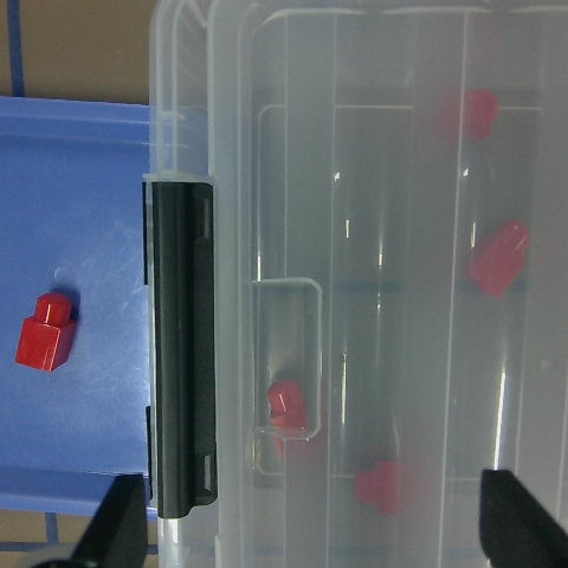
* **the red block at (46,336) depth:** 42.7 cm.
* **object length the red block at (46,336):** 6.0 cm.
